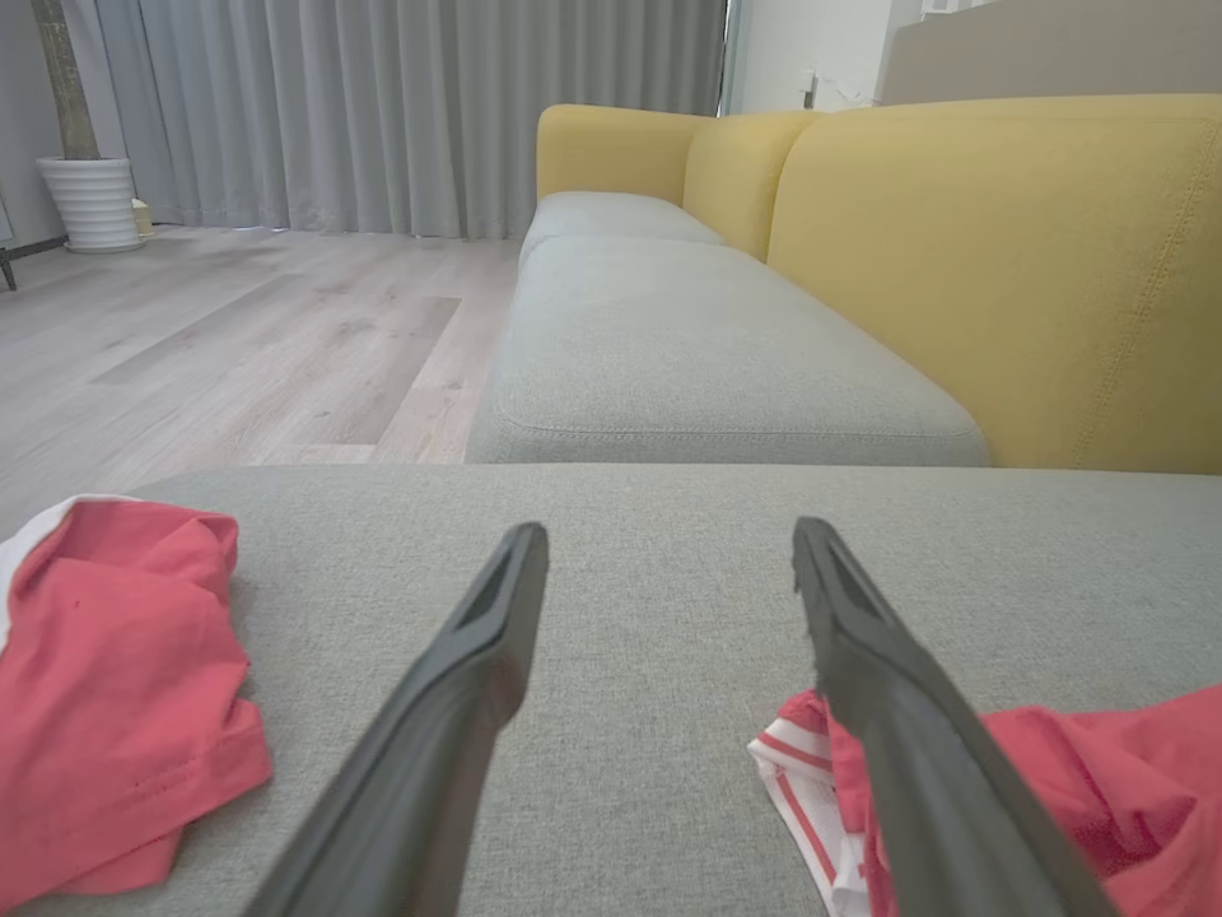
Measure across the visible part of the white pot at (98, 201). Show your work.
Physical size: about 28.9 cm
Endpoints: (57, 208), (132, 196)
Size in the image = sqrt((132 - 57)^2 + (208 - 196)^2) = 76 px
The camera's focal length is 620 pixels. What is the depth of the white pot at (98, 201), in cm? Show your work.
Depth = focal length * physical size / size in the image = 620 * 28.9 / 76 = 235.8 cm
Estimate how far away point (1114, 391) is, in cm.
61.5
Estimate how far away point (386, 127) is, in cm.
316.4
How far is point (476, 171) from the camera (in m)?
3.354
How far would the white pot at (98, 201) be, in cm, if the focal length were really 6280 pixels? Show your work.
Depth = focal length * physical size / size in the image = 6280 * 28.9 / 76 = 2388.1 cm
